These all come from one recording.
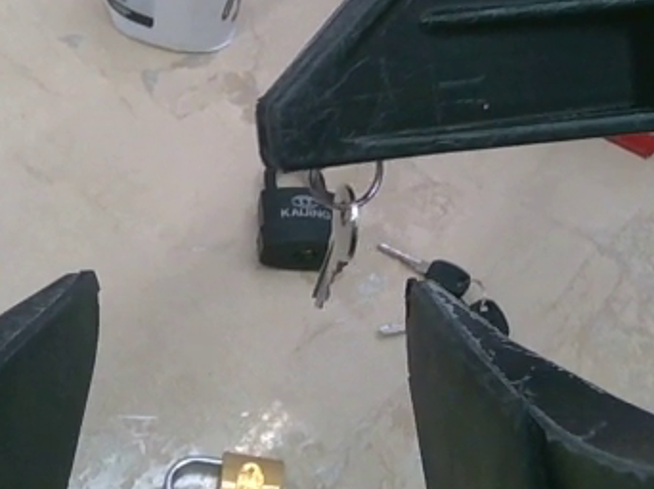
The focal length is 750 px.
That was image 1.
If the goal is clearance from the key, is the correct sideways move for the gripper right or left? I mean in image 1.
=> left
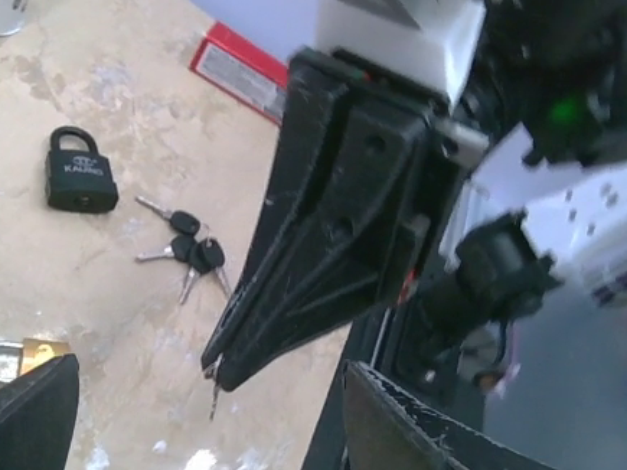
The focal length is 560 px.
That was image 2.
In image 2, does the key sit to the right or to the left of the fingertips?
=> left
